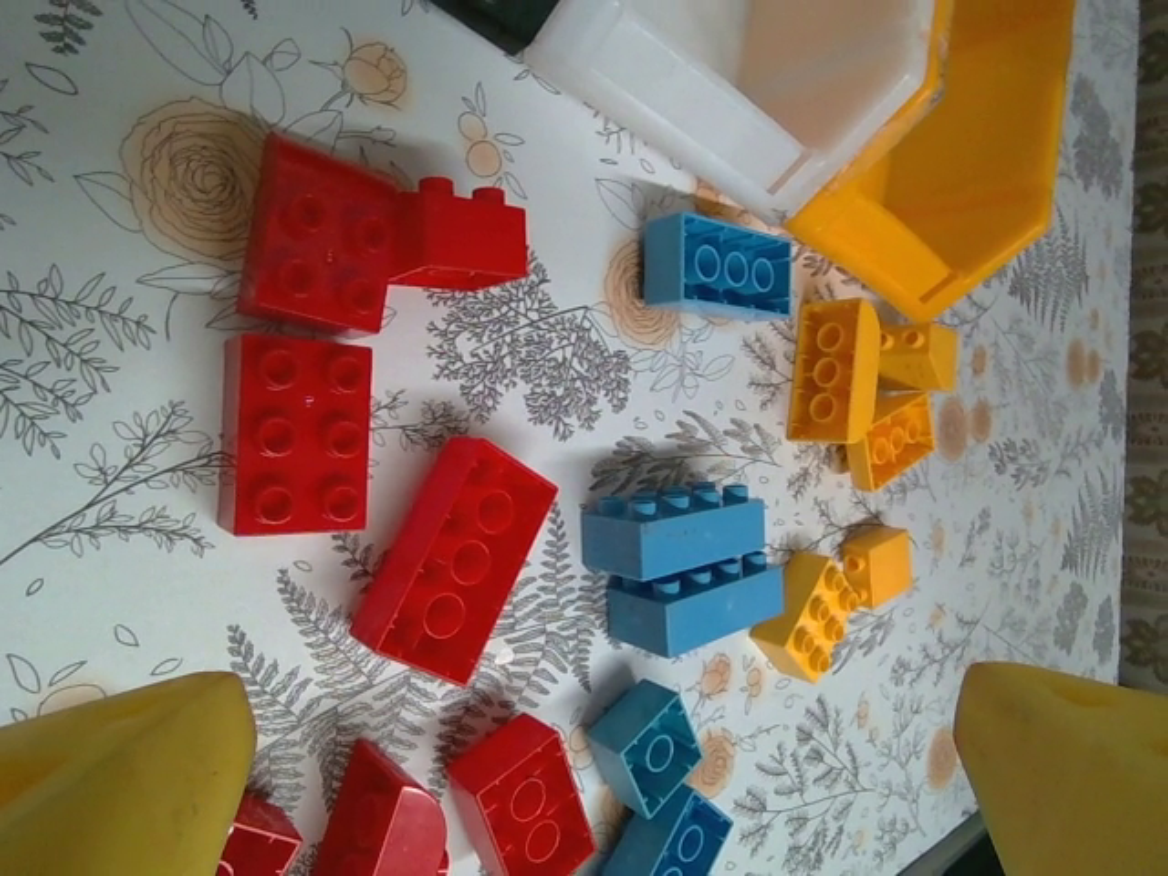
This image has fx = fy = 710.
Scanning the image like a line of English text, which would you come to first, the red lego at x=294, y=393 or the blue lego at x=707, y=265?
the red lego
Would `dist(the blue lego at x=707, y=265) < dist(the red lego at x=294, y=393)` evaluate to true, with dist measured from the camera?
no
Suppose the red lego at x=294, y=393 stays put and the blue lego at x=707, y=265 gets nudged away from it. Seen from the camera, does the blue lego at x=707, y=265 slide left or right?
right
